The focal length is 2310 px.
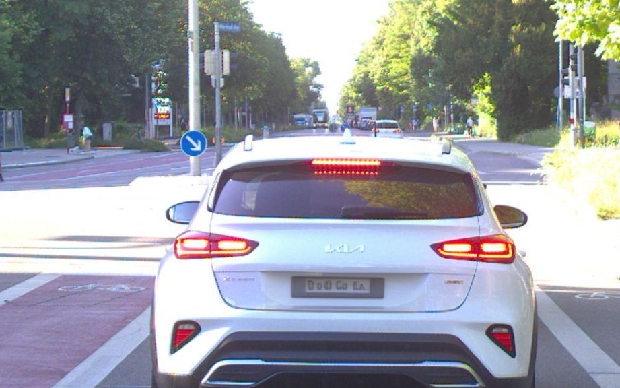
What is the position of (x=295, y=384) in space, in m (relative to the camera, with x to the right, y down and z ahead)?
(-0.06, 0.84, 10.30)

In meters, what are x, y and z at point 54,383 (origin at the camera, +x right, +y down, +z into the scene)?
(-1.52, 1.12, 13.83)

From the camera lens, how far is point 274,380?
10275mm

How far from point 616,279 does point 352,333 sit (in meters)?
13.9

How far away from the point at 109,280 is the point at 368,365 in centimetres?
1243

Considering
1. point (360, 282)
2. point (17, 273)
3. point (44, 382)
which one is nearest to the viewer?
point (360, 282)

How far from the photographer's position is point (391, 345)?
10.3 m

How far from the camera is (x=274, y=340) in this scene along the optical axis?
10.3 metres

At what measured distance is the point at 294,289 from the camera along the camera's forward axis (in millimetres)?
10334

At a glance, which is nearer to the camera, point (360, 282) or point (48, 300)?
point (360, 282)

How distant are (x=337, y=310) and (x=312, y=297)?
132mm

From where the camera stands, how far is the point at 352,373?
33.5 feet

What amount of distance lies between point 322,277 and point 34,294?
1066cm

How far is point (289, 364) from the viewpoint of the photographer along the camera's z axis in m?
10.3

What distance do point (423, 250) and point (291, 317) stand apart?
662 mm

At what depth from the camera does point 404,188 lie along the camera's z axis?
35.0 ft

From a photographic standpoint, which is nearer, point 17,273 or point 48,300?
point 48,300

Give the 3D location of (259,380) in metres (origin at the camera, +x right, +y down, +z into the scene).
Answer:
(-0.22, 0.82, 10.27)

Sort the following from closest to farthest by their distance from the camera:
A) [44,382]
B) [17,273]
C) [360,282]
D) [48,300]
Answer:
1. [360,282]
2. [44,382]
3. [48,300]
4. [17,273]

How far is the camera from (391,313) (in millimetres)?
10276

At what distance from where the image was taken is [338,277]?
10.2 metres

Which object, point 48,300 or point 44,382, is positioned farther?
point 48,300

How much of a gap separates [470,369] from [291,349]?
0.80 m
